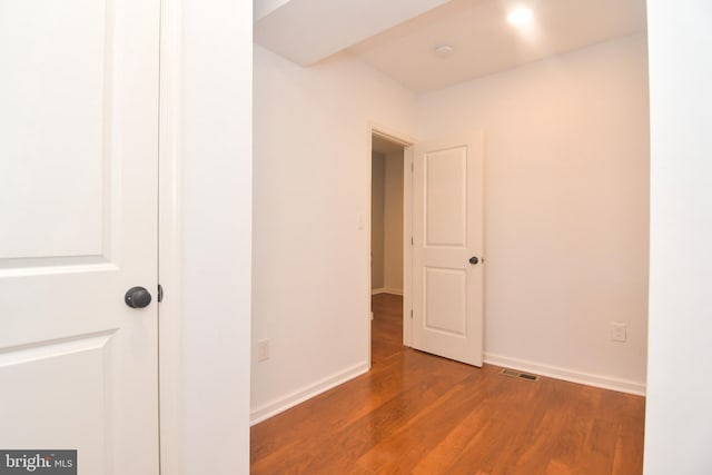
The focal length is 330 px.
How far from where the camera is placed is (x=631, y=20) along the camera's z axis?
221 centimetres

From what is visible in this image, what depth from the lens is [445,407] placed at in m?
2.16

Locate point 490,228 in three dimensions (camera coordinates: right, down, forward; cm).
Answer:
(123, -8, 301)

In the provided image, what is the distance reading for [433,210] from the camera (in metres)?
3.18

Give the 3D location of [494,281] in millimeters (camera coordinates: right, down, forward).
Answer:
(1255, 403, 2977)

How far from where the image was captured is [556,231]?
267 cm

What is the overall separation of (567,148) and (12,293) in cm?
324

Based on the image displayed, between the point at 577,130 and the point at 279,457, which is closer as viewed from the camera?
the point at 279,457

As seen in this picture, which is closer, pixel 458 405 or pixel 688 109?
pixel 688 109

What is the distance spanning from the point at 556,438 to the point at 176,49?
257 centimetres

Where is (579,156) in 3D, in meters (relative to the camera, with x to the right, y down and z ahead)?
(1.74, -0.64, 2.57)

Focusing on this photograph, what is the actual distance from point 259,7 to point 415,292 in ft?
8.58

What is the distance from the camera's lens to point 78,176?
3.16ft

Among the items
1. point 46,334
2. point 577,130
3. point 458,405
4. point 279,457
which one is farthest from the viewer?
point 577,130

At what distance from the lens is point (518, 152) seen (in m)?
2.84

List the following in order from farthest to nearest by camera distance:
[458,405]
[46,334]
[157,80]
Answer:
[458,405]
[157,80]
[46,334]

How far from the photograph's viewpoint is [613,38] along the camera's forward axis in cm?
242

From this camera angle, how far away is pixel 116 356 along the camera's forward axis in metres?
1.02

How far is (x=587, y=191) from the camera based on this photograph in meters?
2.54

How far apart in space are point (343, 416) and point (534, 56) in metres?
3.06

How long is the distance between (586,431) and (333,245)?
6.40 ft

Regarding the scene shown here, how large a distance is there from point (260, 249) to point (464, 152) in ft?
6.54

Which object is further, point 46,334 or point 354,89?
point 354,89
